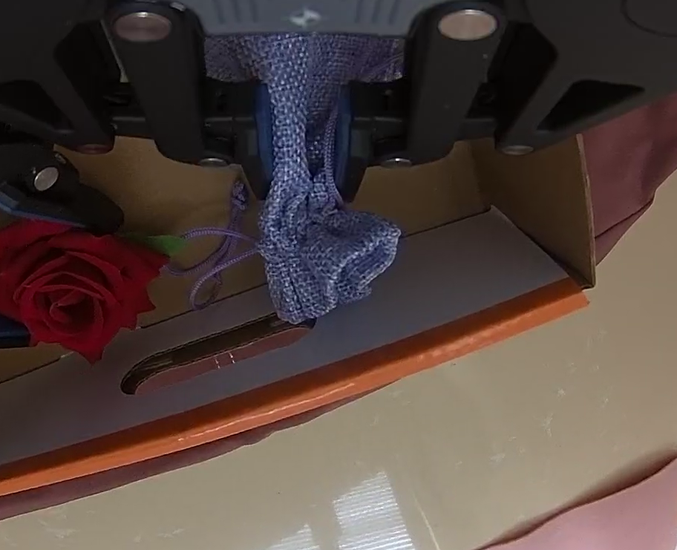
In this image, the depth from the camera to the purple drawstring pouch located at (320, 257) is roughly 144 mm.
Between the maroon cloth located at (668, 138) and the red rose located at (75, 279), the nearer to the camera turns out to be the red rose.
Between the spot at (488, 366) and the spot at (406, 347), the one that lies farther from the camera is the spot at (488, 366).
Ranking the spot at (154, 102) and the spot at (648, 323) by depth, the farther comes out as the spot at (648, 323).
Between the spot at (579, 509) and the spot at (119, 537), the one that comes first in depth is the spot at (119, 537).
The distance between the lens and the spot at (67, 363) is 192 mm.
